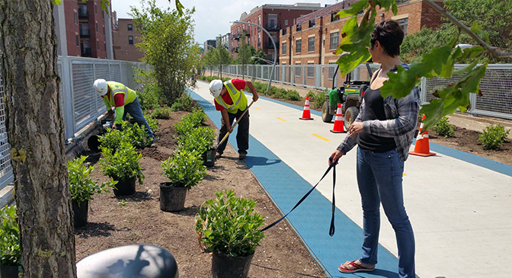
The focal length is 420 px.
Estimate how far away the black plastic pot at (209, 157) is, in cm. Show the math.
Endpoints: (211, 148), (211, 167)
True size ≈ 33.6 cm
Apparent size = 167 - 148 = 19 px
Distance = focal length · true size / apparent size = 420 · 33.6 / 19 = 742.7 cm
